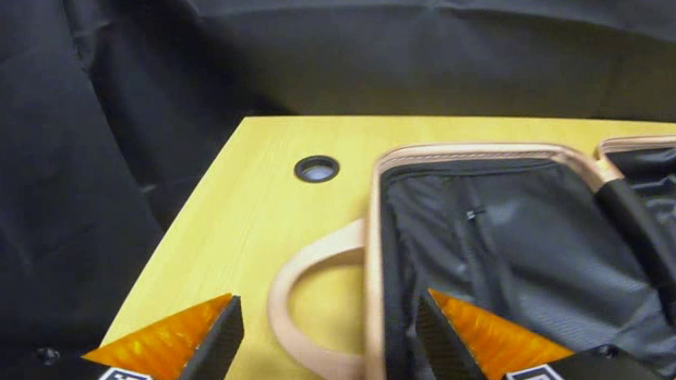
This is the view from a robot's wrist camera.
The suitcase near x=578, y=271 — depth?
=> I'd say 0.192m.
I'd like the distance from the camera to the spot at x=266, y=210.
=> Maybe 0.323m.
the depth at the spot at x=361, y=86?
=> Somewhere near 0.444m.
Please report the distance between the lens and the spot at x=86, y=130.
=> The spot at x=86, y=130 sits about 0.396m away.
Which of the two, the spot at x=447, y=82 or the spot at x=453, y=166, is further from the camera?
=> The spot at x=447, y=82 lies farther out.
Tell me how far into the scene the spot at x=170, y=355 sits, measured from the camera.
=> 0.090m.
